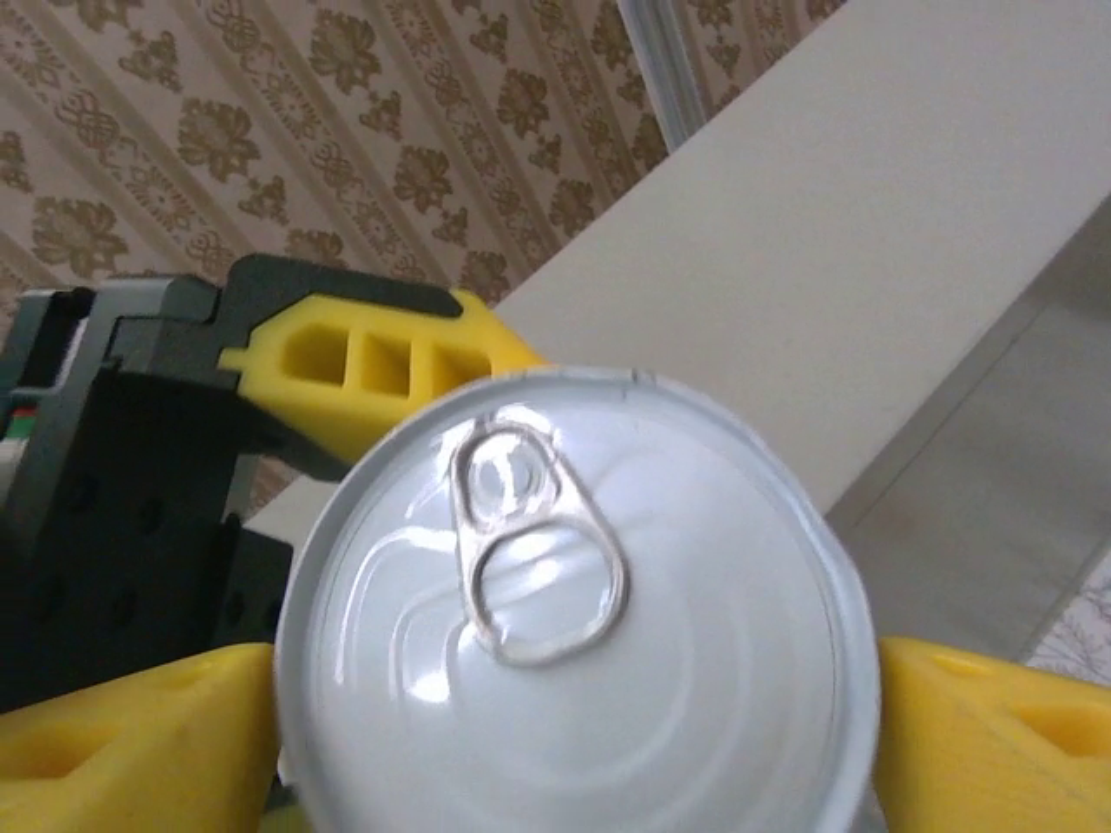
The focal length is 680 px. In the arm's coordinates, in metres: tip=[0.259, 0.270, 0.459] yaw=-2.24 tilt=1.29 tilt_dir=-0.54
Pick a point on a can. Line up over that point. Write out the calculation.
Can: pixel (577, 611)
Where the gripper would land: (569, 674)
Error right in the image ≈ 0.007 m
Error up in the image ≈ 0.001 m
Image right, in the arm's axes = (cos(yaw), sin(yaw)) = (cos(-2.24), sin(-2.24)) = (-0.620, -0.784)
Image up, in the arm's axes = (-sin(yaw), cos(yaw)) = (0.784, -0.620)
Move = error right × image right + error up × image up = 0.007 × (-0.620, -0.784) + 0.001 × (0.784, -0.620) = (-0.004, -0.006) m
Target = tip + move = (0.259, 0.270) + (-0.004, -0.006) = (0.255, 0.264) m
Distance to move = √((-0.004)² + (-0.006)²) = 0.007 m
Lined up already (within 0.02 m)? 0.007 < 0.02, so yes
